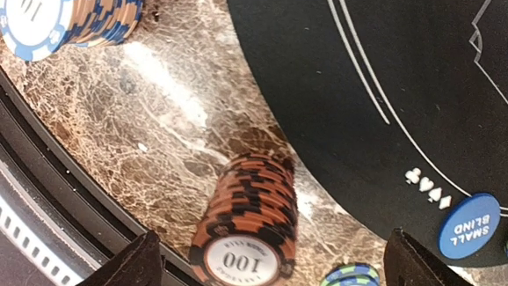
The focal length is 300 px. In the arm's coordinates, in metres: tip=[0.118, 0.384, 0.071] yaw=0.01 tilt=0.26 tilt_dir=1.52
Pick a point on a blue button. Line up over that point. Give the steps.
Blue button: at (471, 223)
Where the gripper would land: (274, 247)
Offset right in the picture ≈ 0.124 m
Offset up in the picture ≈ -0.036 m (measured in the arm's xy plane; from this camera angle, the point appears above the landing spot)
Picture right, in the arm's axes = (cos(yaw), sin(yaw)) = (cos(0.01), sin(0.01)) = (1.000, 0.010)
Picture up, in the arm's axes = (-sin(yaw), cos(yaw)) = (-0.010, 1.000)
Move = offset right * picture right + offset up * picture up = 0.124 * (1.000, 0.010) + (-0.036) * (-0.010, 1.000) = (0.124, -0.035) m
Goal = tip + move = (0.118, 0.384) + (0.124, -0.035) = (0.242, 0.349) m
Distance to move = sqrt(0.124^2 + (-0.035)^2) = 0.129 m
Lined up already (within 0.02 m)? 0.129 >= 0.02, so no
